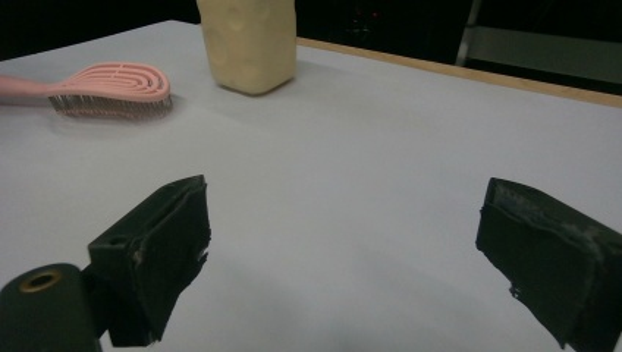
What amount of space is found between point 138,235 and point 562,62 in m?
1.738

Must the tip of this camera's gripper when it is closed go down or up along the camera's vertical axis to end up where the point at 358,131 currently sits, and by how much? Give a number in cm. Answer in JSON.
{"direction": "up", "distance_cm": 4.8}

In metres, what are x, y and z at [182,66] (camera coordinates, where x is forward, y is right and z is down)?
(0.435, -0.175, -0.149)

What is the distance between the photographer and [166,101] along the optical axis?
345 millimetres

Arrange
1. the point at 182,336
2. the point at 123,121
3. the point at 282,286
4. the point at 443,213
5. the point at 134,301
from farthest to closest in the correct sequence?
the point at 123,121 > the point at 443,213 > the point at 282,286 > the point at 182,336 > the point at 134,301

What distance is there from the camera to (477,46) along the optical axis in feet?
4.938

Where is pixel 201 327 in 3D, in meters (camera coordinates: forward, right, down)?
(0.155, -0.053, 0.075)

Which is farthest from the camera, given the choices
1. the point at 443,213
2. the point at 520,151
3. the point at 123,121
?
the point at 123,121

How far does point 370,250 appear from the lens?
0.627ft

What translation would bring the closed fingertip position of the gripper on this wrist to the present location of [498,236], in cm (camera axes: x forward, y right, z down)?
(-3.0, 4.0, 0.9)

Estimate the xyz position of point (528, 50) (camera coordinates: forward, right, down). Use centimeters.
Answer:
(138.3, 95.5, -54.7)

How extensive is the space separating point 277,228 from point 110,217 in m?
0.114

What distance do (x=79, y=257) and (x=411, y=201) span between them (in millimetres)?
213

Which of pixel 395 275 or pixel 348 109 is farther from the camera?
pixel 348 109

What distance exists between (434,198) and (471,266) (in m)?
0.056

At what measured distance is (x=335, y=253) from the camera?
190 mm

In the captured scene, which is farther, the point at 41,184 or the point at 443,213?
the point at 41,184

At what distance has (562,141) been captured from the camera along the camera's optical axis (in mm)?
277

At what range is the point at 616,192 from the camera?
0.225m

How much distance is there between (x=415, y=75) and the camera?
402 mm

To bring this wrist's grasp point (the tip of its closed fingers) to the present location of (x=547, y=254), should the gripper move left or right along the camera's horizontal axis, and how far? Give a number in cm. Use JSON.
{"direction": "right", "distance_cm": 4.2}

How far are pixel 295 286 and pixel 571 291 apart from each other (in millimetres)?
131

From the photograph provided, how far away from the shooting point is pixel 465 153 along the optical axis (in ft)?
0.877

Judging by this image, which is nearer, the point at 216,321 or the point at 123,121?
the point at 216,321

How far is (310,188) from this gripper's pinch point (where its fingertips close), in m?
0.123

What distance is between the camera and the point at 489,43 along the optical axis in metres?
1.466

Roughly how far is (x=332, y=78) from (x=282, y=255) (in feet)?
0.898
